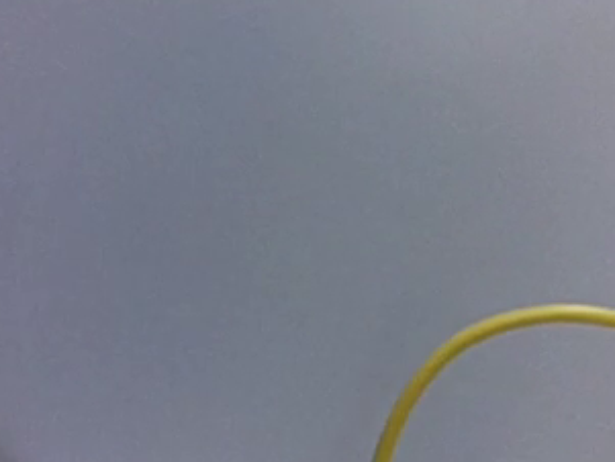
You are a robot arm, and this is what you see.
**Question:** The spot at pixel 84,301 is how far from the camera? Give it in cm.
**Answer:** Its depth is about 61.9 cm.

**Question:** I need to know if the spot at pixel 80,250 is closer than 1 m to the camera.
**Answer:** Yes

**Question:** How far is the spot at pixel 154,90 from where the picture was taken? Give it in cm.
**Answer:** Approximately 54.6 cm.

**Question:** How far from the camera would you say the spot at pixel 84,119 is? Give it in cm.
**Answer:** The spot at pixel 84,119 sits about 57.0 cm away.

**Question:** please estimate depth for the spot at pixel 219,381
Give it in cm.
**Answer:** I'd say 60.2 cm.

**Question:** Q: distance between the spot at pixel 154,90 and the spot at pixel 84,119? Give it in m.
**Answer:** About 0.072 m.

